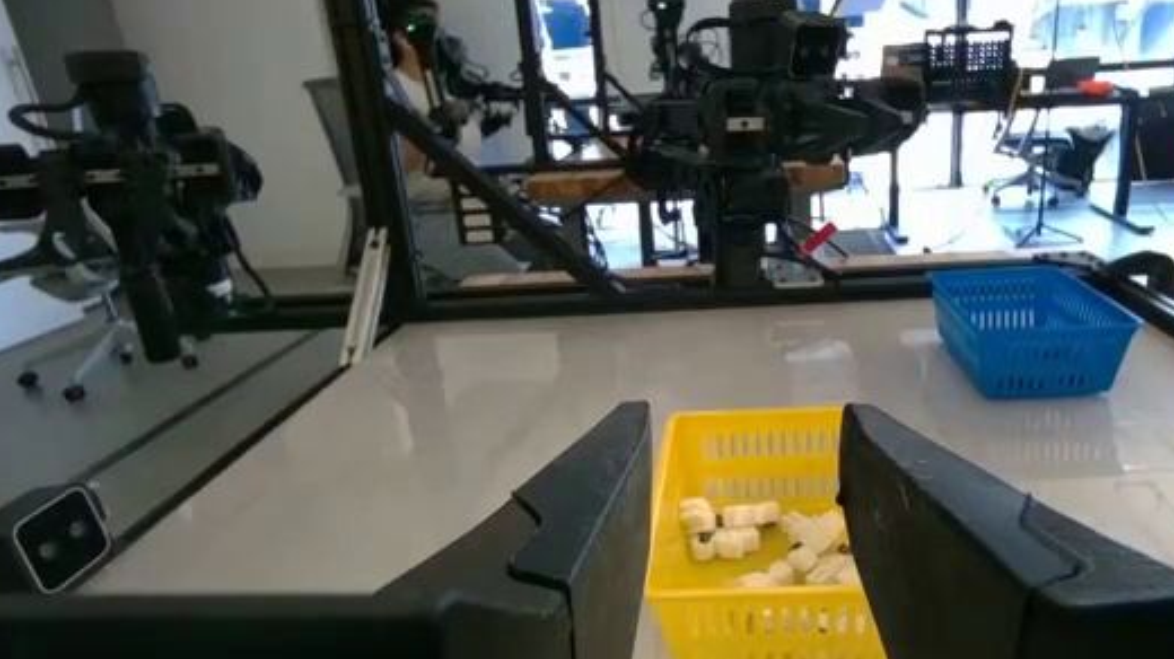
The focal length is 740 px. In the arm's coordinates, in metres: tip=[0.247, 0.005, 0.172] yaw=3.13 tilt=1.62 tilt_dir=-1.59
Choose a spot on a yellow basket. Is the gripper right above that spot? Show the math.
Yellow basket: pixel (775, 633)
Spot straight below the gripper: below the picture
Error right in the picture ≈ 0.014 m
Error up in the picture ≈ 0.148 m
Picture right, in the arm's axes = (cos(yaw), sin(yaw)) = (cos(3.13), sin(3.13)) = (-1.000, 0.012)
Picture up, in the arm's axes = (-sin(yaw), cos(yaw)) = (-0.012, -1.000)
Move = error right × picture right + error up × picture up = 0.014 × (-1.000, 0.012) + 0.148 × (-0.012, -1.000) = (-0.016, -0.148) m
New position = tip + move = (0.247, 0.005) + (-0.016, -0.148) = (0.231, -0.143) m
Length of the move = √((-0.016)² + (-0.148)²) = 0.149 m
Lined up (within 0.02 m)? 0.149 ≥ 0.02, so no
